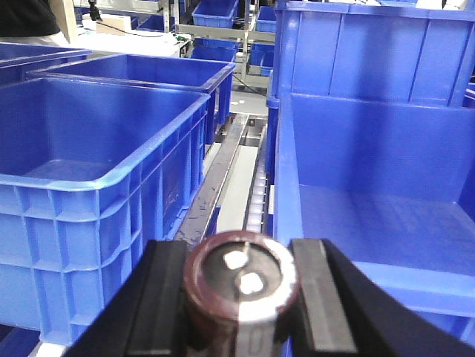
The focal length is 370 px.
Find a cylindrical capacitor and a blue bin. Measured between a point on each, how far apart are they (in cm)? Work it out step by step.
Cylindrical capacitor: at (241, 280), depth: about 8.2 cm
Blue bin: at (101, 159), depth: about 71.9 cm
Difference across the image: about 27.0 cm
Depth difference = 71.9 - 8.2 = 63.7 cm
Distance = sqrt(difference across the image^2 + depth difference^2) = sqrt(27.0^2 + 63.7^2) = 69.2 cm
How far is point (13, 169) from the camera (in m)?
0.613
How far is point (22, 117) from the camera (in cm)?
62.3
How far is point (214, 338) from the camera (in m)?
0.072
